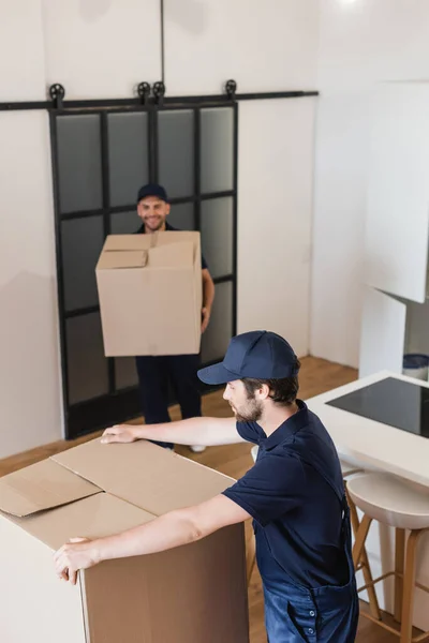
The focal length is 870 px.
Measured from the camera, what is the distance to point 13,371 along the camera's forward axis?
4.47 metres

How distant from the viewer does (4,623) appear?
7.09 feet

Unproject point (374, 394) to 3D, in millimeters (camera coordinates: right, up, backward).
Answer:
(633, -290, -3430)

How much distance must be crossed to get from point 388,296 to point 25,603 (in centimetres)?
340

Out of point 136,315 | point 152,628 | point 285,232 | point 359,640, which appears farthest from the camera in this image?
point 285,232

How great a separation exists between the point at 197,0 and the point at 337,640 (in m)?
3.78

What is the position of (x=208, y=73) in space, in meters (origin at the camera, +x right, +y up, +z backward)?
(-0.03, 1.44, -5.05)

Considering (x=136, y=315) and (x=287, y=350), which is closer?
(x=287, y=350)

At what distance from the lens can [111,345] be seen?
3867mm

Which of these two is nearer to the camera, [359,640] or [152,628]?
[152,628]

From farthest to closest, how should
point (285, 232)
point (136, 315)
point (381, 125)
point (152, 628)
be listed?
1. point (285, 232)
2. point (381, 125)
3. point (136, 315)
4. point (152, 628)

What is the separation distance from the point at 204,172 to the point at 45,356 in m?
1.48

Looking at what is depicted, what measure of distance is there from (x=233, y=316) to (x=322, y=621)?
3.50 meters

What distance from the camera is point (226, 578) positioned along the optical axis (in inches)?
85.4

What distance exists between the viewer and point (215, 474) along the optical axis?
226 cm

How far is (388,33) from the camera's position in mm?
5270

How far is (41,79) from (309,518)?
294 cm

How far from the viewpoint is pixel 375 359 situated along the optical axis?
203 inches

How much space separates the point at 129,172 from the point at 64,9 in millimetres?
913

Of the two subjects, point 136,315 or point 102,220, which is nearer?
point 136,315

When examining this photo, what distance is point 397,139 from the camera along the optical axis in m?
4.61

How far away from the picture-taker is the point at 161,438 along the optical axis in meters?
2.44

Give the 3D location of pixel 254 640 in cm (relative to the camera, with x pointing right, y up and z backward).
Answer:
(15, -115, -314)
